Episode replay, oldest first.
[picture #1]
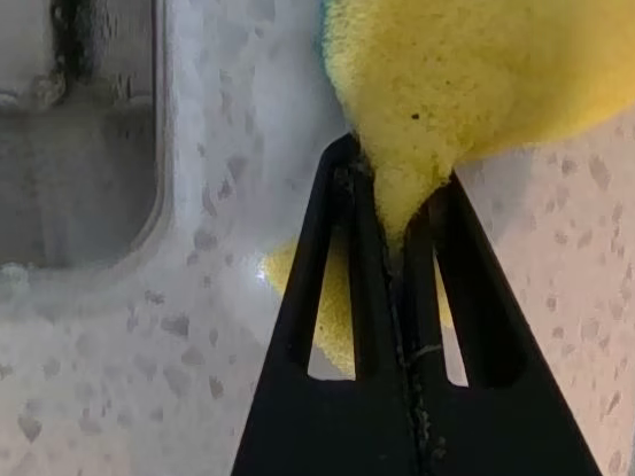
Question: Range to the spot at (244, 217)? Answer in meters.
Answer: Roughly 0.122 metres.

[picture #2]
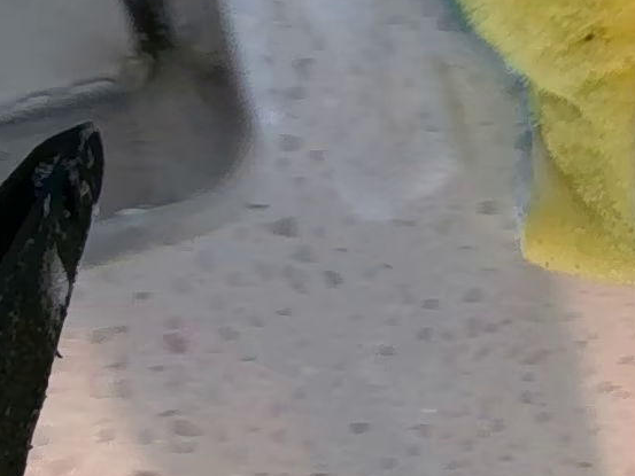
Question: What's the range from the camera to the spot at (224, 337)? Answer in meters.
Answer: Roughly 0.133 metres.

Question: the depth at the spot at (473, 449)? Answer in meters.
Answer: Roughly 0.148 metres.

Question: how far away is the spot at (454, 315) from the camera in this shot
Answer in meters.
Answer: Roughly 0.141 metres.

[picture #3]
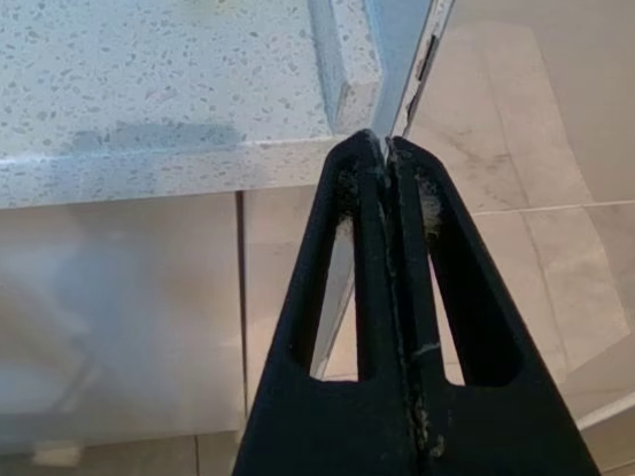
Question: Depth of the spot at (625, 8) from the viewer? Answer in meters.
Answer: Roughly 0.224 metres.

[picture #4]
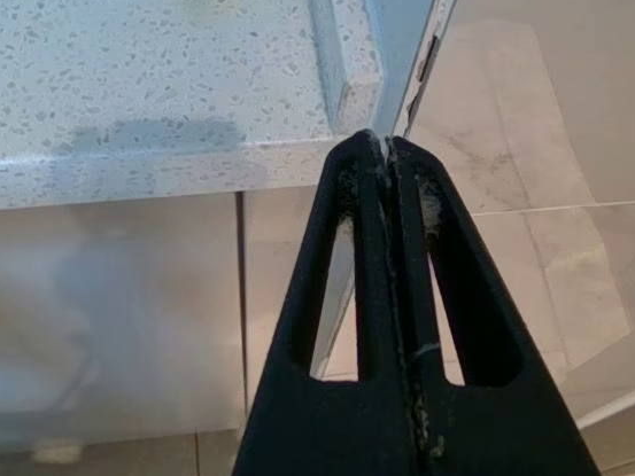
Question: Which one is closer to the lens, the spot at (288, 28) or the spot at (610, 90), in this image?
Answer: The spot at (610, 90).

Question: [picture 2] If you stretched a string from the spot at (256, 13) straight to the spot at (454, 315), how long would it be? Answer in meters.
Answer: Roughly 0.066 metres.

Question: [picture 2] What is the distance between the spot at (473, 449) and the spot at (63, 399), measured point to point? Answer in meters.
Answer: Roughly 0.077 metres.

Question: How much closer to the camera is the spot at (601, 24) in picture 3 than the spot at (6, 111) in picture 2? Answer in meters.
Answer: 0.066 metres.

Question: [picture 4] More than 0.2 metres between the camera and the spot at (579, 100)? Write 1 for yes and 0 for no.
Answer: 1

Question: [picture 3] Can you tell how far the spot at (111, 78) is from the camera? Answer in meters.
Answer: Roughly 0.312 metres.

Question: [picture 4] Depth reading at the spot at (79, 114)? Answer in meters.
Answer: Roughly 0.302 metres.

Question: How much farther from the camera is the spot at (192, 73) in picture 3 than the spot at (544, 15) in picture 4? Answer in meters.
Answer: 0.094 metres.

